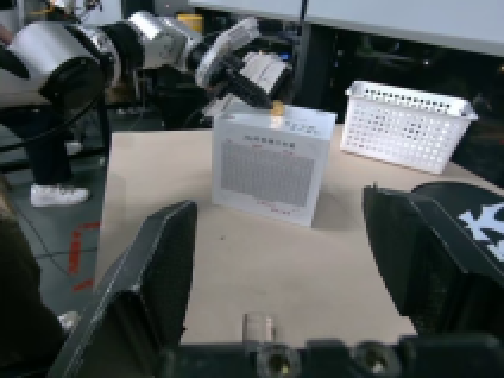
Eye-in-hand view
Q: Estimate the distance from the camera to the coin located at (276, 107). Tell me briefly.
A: Depth: 461 mm.
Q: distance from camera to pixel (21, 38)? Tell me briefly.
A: I'd estimate 286 mm.
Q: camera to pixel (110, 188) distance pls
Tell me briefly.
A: The camera is 505 mm from pixel (110, 188).
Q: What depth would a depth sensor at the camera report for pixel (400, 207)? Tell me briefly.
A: Approximately 77 mm.
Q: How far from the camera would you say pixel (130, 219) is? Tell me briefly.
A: About 443 mm.
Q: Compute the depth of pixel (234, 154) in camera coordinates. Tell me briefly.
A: Approximately 444 mm.
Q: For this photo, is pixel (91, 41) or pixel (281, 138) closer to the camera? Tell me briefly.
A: Going with pixel (91, 41).
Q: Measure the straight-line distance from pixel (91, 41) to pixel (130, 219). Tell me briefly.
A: Roughly 233 mm.
